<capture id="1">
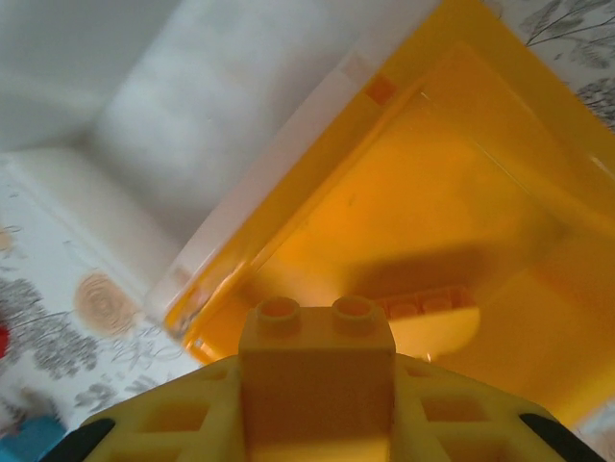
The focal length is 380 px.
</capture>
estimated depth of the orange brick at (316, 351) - 2.8 in
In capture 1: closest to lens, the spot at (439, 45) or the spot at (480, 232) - the spot at (439, 45)
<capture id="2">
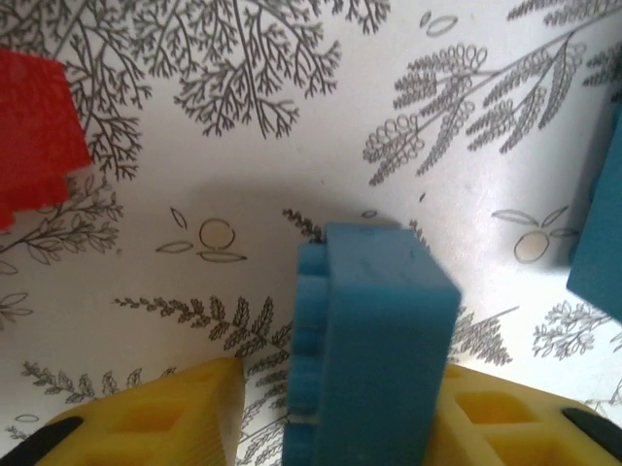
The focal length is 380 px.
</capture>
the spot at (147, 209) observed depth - 3.1 in
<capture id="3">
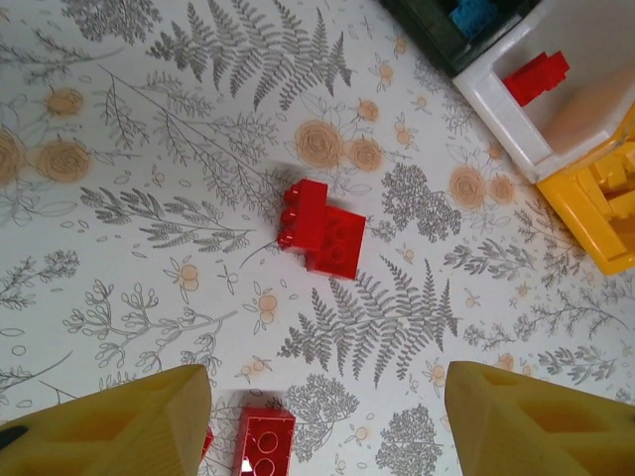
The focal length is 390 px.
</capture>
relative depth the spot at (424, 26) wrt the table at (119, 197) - 2.7 in
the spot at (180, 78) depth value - 10.8 in
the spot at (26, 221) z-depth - 9.1 in
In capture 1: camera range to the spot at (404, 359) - 3.4 in
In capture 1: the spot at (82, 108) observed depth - 7.6 in
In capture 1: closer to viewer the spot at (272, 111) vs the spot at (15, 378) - the spot at (272, 111)
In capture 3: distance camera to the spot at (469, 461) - 3.2 in
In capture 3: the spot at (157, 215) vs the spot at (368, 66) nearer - the spot at (157, 215)
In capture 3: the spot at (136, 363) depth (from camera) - 9.5 in
